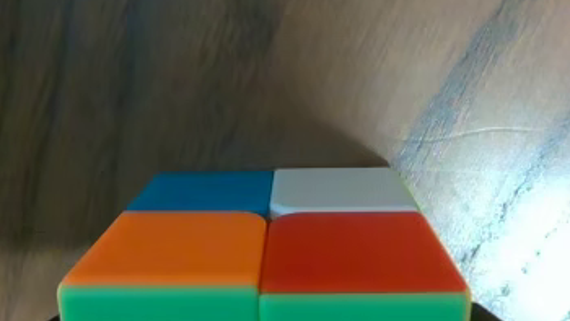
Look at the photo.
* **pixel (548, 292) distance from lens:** 12 centimetres
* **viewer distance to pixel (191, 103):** 11 centimetres
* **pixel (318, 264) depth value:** 7 centimetres
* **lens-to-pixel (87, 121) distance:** 11 centimetres
